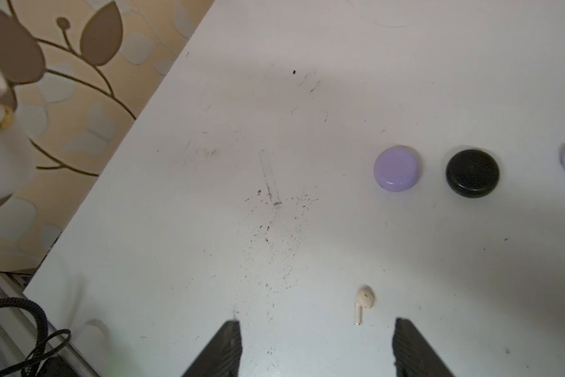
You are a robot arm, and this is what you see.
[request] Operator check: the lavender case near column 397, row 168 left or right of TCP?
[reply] From what I can see, right.
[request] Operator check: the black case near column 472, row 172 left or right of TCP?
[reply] From what I can see, right.
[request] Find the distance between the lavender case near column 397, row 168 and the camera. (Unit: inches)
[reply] The lavender case near column 397, row 168 sits about 12.0 inches away.
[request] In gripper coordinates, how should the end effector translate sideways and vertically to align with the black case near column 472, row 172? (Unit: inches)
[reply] Aligning the claw with the black case near column 472, row 172 in the tool frame takes 6.3 inches to the right and 1.4 inches down.
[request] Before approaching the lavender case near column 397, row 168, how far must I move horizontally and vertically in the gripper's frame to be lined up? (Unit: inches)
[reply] Move the gripper 3.6 inches to the right and 1.6 inches down.
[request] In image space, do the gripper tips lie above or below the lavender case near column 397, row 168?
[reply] The gripper tips appear below the lavender case near column 397, row 168 in the image.
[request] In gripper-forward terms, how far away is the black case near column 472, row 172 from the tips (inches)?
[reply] About 7.5 inches.
